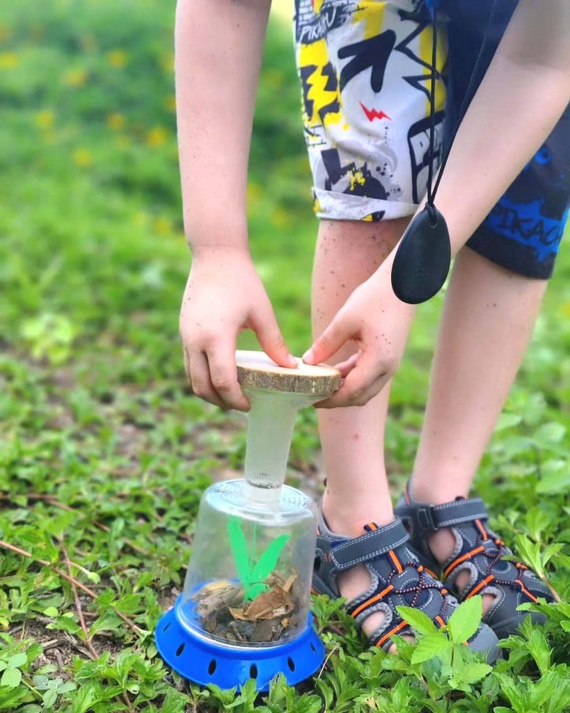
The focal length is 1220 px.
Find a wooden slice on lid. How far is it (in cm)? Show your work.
Location: (284, 376)
Edge pixels: (237, 367), (339, 384)
Span in pixels = √((339 - 237)² + (384 - 367)²) = 103 px
True span ≈ 6.9 cm
Depth = focal length · true span / span in pixels = 1220 · 6.9 / 103 = 81.7 cm
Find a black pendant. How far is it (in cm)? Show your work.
Location: (422, 258)
Edge pixels: (410, 303), (436, 208)
Span in pixels = √((436 - 410)² + (303 - 208)²) = 98 px
True span ≈ 6.6 cm
Depth = focal length · true span / span in pixels = 1220 · 6.6 / 98 = 82.2 cm
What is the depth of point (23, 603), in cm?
89.4
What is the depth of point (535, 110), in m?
0.84
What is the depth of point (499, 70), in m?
0.84
